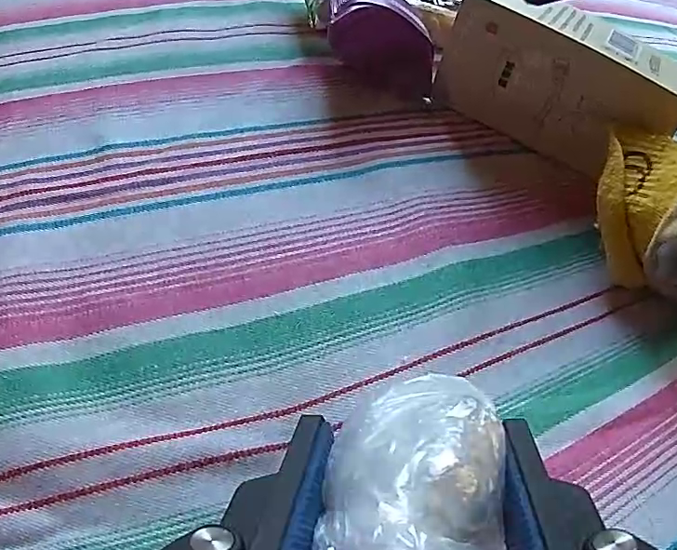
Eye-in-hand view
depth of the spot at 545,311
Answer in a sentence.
The distance between the lens and the spot at 545,311 is 6.4 inches.
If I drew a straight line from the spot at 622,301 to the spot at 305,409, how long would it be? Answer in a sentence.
The spot at 622,301 and the spot at 305,409 are 4.4 inches apart.
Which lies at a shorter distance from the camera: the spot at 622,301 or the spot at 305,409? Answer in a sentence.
Looking at the spot at 622,301 and the spot at 305,409, what sits nearer the lens is the spot at 305,409.
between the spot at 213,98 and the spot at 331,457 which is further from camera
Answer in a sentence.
Between the spot at 213,98 and the spot at 331,457, the greater distance from the camera belongs to the spot at 213,98.
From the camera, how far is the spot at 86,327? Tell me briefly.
The camera depth at the spot at 86,327 is 5.2 inches.
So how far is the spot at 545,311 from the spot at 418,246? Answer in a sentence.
distance from the spot at 545,311 to the spot at 418,246 is roughly 1.7 inches
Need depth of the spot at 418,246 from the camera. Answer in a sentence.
As far as I can tell, the spot at 418,246 is 6.7 inches from the camera.
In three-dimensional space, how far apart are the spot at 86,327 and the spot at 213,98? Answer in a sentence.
Taking depth into account, the spot at 86,327 and the spot at 213,98 are 4.2 inches apart.
